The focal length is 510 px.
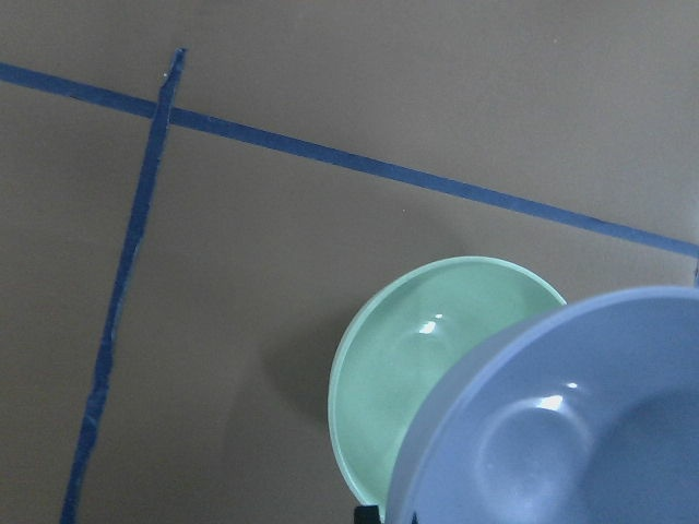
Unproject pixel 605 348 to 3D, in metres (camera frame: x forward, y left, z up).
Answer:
(0.189, -0.095, -0.032)

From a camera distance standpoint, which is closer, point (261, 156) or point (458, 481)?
point (458, 481)

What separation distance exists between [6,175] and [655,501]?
331 millimetres

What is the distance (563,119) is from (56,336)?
324 millimetres

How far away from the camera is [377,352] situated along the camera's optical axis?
0.976ft

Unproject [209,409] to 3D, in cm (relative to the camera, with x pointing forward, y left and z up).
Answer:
(28.2, 7.8, -8.1)

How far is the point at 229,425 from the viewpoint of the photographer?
11.23 inches

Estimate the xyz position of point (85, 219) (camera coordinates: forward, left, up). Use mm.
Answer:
(268, 140, 23)

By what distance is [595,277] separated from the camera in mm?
332

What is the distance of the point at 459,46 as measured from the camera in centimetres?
30.7

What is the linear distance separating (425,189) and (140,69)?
0.564 ft

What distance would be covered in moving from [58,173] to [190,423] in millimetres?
151

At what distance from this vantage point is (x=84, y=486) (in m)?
0.27

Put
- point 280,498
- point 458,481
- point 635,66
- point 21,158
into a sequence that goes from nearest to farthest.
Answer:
point 458,481 < point 21,158 < point 280,498 < point 635,66

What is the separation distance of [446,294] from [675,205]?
0.18 metres

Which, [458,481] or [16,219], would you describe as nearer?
[458,481]

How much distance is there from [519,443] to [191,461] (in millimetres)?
179

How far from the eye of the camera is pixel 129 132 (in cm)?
27.2

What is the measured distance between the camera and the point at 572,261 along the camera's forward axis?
0.33m

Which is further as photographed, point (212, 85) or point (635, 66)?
point (635, 66)

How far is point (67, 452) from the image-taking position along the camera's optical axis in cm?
26.9

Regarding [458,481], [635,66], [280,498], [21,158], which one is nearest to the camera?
[458,481]

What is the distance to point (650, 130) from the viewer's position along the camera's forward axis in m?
0.34
